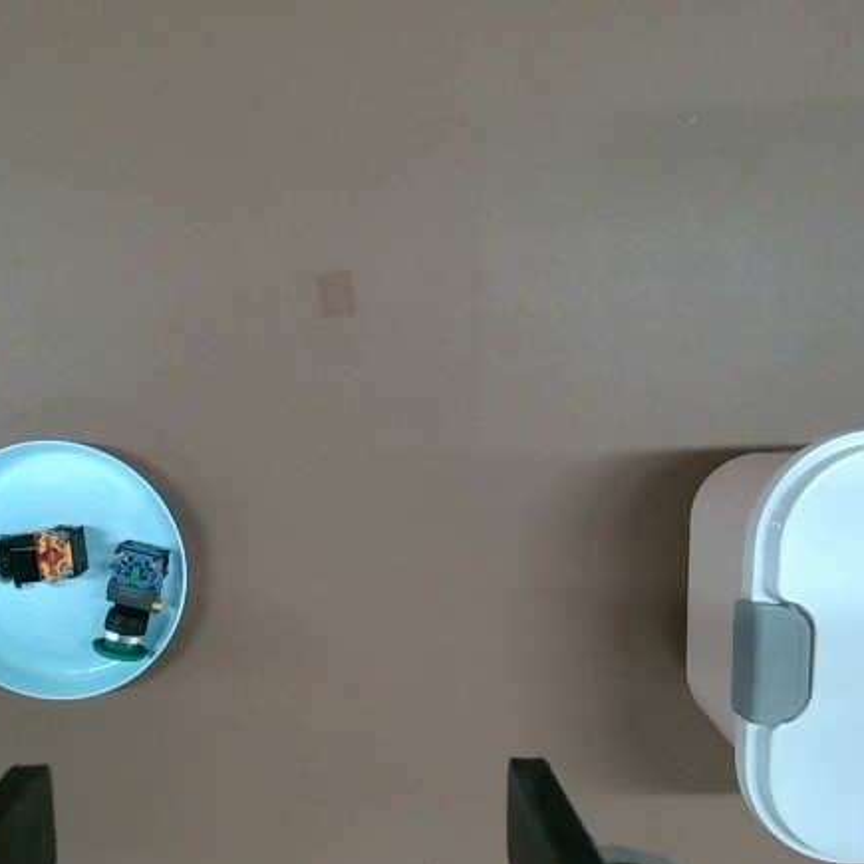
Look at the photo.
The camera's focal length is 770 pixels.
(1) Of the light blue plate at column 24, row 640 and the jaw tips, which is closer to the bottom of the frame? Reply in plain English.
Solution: The jaw tips are closer to the bottom edge than the light blue plate at column 24, row 640.
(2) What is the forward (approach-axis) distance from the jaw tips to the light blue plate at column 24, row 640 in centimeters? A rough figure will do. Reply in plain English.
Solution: Only counting the approach direction, the light blue plate at column 24, row 640 is forward of the fingertip plane by 38 centimetres.
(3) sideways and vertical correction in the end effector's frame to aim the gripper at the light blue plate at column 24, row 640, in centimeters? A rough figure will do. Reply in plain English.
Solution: Aligning the claw with the light blue plate at column 24, row 640 in the gripper frame takes 21 centimetres to the left and 8 centimetres down.
